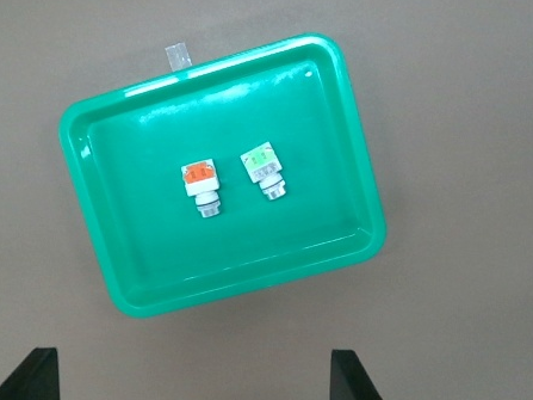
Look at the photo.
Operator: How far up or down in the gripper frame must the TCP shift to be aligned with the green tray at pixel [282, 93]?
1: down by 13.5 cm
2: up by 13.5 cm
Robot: 2
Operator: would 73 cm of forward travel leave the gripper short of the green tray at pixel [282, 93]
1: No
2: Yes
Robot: 1
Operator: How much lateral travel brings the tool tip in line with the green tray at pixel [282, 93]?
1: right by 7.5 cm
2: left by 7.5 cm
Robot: 1
